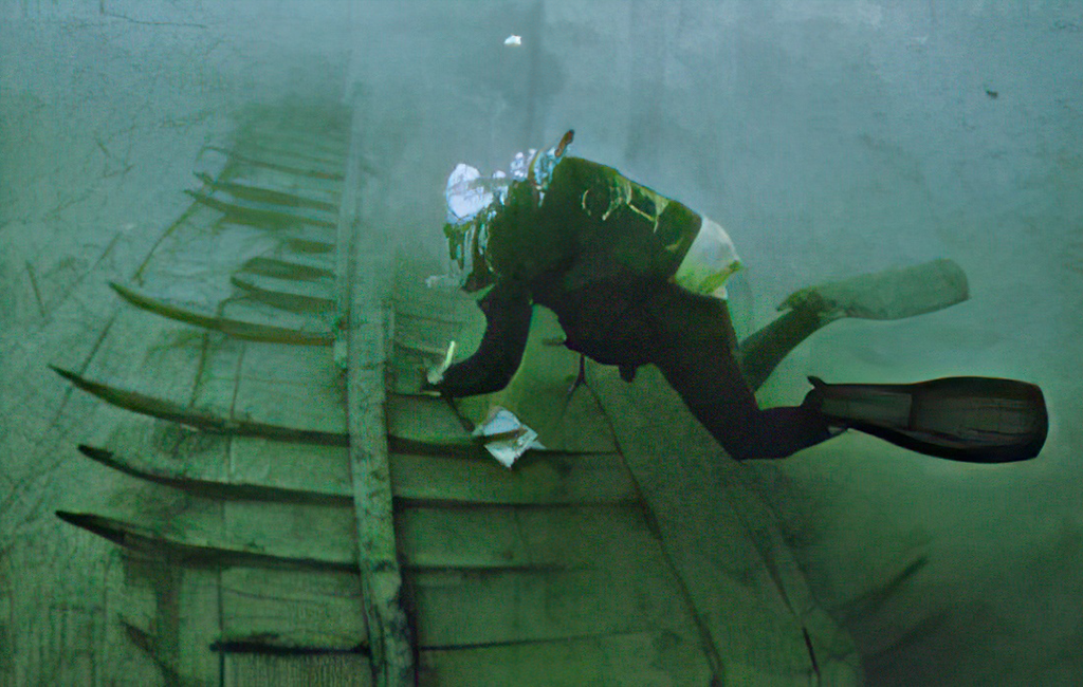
For a 0.3 meters opening, is the black swim fin @ x=943, y=415 narrow enough? (yes/no)
Yes.
longest dimension the black swim fin @ x=943, y=415
Use m.
About 0.61 meters.
Determine the distance from the scuba diver @ x=683, y=317 to the black swim fin @ x=943, y=415. Use m.
About 0.69 meters.
